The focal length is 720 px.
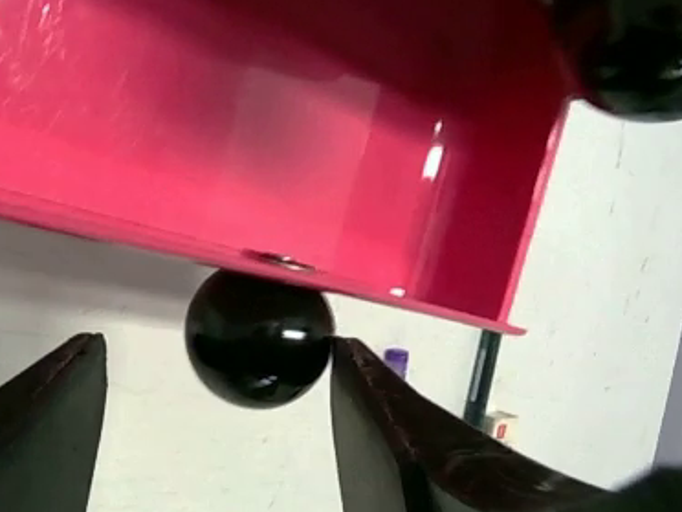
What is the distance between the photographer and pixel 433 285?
22.4 centimetres

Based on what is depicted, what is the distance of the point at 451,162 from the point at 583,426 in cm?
42.6

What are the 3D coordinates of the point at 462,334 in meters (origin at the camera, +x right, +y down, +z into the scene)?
(0.066, 0.044, 0.408)

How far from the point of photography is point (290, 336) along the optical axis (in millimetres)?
142

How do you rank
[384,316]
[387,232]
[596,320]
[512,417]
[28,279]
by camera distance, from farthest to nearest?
[596,320]
[512,417]
[384,316]
[387,232]
[28,279]

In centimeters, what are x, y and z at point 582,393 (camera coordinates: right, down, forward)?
(18.0, 10.4, 57.1)

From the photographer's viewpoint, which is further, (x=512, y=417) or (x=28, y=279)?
(x=512, y=417)

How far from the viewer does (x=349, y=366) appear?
0.414 feet

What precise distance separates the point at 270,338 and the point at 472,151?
0.354 ft

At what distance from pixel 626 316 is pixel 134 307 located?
1.620 feet

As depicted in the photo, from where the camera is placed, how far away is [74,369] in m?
0.118

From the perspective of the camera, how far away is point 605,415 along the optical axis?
62.4 centimetres

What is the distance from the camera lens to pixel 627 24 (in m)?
0.104

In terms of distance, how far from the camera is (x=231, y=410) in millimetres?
272

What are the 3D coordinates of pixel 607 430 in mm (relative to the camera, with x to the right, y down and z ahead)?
(221, 146, 634)

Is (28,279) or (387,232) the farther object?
(387,232)

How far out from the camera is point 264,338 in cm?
14.0

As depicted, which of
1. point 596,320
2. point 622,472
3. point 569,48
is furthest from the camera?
point 622,472

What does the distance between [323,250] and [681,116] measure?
4.26 inches

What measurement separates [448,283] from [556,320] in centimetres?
31.2

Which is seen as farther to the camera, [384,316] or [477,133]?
[384,316]

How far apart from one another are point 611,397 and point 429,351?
0.311 m

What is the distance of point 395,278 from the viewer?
223 millimetres
